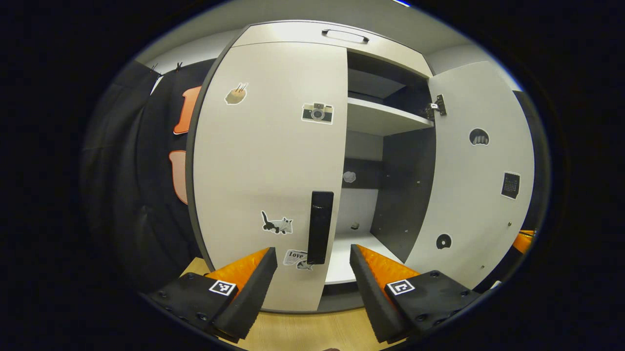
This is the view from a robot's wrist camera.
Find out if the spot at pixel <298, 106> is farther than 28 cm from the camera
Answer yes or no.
No
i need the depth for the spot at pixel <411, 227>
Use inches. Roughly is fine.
It's 14 in away.
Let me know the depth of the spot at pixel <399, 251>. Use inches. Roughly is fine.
It's roughly 15 in from the lens.
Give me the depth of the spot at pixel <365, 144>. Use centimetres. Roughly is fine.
Approximately 58 cm.
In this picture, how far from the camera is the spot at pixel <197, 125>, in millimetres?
203 mm from the camera.
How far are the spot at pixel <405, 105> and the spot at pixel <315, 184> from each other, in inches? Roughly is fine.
17 in or so.
